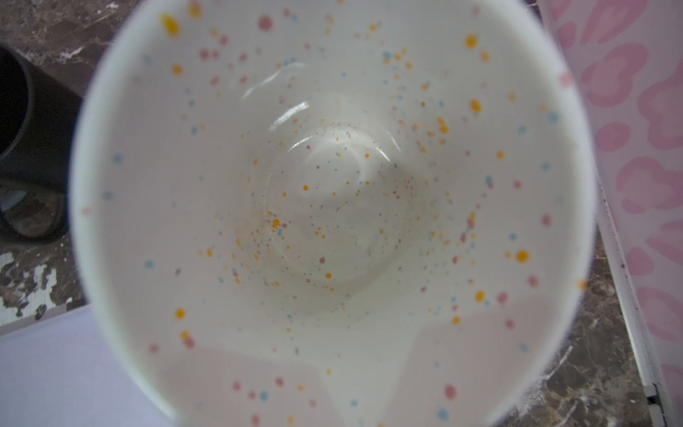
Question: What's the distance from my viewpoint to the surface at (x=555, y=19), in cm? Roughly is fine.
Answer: Depth: 34 centimetres.

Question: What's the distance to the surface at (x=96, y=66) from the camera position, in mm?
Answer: It's 271 millimetres away.

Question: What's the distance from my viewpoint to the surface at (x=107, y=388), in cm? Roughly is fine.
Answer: The surface at (x=107, y=388) sits about 23 centimetres away.

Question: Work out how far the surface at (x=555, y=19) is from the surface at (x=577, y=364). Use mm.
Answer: ~424 millimetres

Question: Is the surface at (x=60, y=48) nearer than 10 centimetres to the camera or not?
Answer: no

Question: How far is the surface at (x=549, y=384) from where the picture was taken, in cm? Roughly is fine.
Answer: I'd estimate 24 centimetres.

